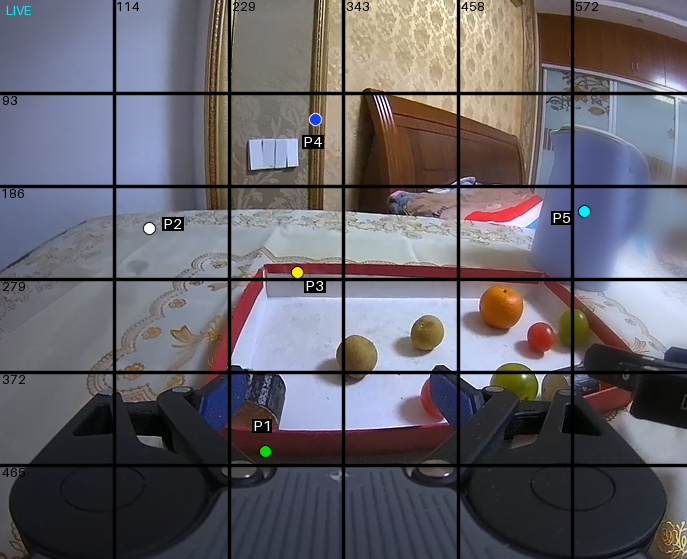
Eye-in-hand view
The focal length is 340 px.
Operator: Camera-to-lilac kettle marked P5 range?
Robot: 37.5 cm
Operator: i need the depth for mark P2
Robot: 53.0 cm
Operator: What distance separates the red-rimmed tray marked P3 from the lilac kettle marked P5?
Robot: 39.6 cm
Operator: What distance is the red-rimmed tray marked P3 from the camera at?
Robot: 31.6 cm
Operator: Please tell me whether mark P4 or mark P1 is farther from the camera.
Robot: Mark P4
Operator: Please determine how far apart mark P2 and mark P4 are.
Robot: 68.3 cm
